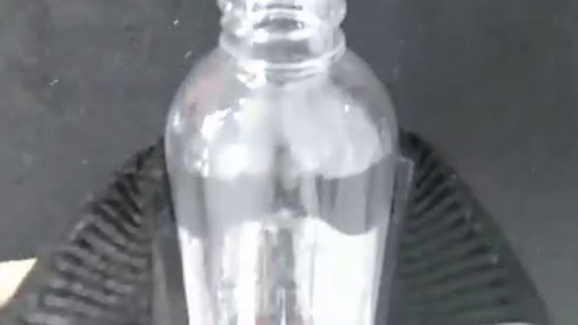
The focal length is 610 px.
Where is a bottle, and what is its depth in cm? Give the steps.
Position in the image: (280, 129)
Endpoints: (171, 179), (393, 179)
Size in the image = 393 - 171 = 222 px
Actual size ≈ 4.0 cm
Depth = focal length · actual size / size in the image = 610 · 4.0 / 222 = 11.0 cm
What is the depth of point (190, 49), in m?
0.208
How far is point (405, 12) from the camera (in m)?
0.197
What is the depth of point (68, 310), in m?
0.084
